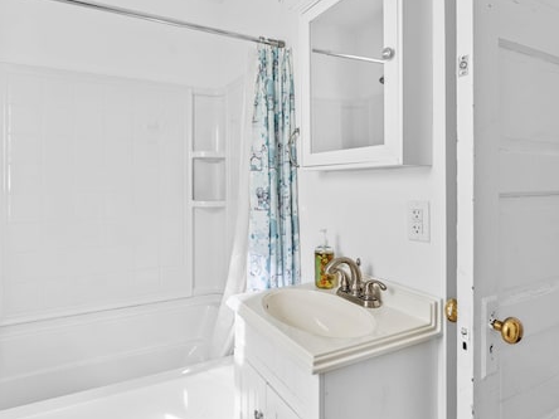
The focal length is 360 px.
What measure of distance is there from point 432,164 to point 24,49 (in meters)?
2.26

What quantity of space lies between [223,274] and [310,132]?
1535 mm

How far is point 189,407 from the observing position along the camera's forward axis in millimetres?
1405

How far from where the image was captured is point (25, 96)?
1.92 meters

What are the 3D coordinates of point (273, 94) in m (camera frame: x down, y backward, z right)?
(-0.53, -1.63, -0.03)

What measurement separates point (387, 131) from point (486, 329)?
1.84 ft

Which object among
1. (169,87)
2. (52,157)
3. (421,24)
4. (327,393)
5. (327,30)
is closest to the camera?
(327,393)

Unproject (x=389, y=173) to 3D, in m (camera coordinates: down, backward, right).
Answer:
(-0.12, -1.23, 0.36)

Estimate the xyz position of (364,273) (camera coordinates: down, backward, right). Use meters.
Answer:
(0.23, -1.34, 0.30)

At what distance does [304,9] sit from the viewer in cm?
135

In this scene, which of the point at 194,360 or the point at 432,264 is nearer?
the point at 432,264

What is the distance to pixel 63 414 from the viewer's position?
1202 mm

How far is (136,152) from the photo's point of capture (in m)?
2.27

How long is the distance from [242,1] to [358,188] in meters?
1.62

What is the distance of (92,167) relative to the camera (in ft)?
6.99

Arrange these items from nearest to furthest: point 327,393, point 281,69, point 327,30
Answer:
point 327,393
point 327,30
point 281,69

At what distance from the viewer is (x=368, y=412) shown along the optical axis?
0.93m

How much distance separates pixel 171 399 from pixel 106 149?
5.05ft

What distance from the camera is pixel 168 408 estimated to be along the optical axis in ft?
4.50

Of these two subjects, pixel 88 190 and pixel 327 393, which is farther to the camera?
pixel 88 190

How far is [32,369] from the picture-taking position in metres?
1.90

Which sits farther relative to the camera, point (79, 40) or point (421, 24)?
point (79, 40)

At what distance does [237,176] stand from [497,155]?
174cm
